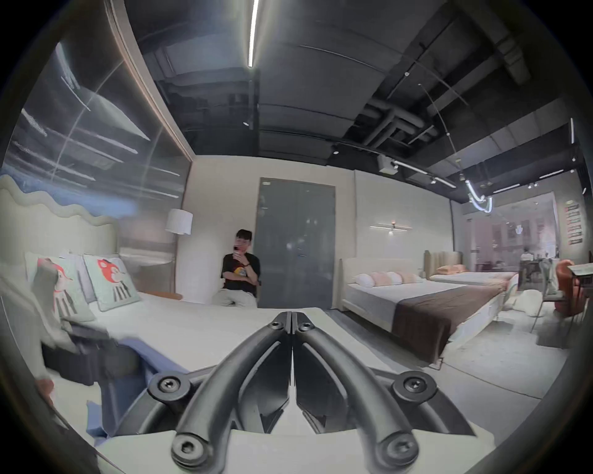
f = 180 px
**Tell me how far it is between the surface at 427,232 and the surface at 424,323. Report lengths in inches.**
roughly 136.5 inches

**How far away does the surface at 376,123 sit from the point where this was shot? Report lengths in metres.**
roughly 2.740 metres

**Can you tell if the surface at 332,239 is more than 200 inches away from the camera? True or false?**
false

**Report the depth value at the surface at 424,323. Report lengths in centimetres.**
roughly 111.8 centimetres

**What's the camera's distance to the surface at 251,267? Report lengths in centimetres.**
roughly 176.3 centimetres

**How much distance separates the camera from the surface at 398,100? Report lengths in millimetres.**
roughly 2353 millimetres

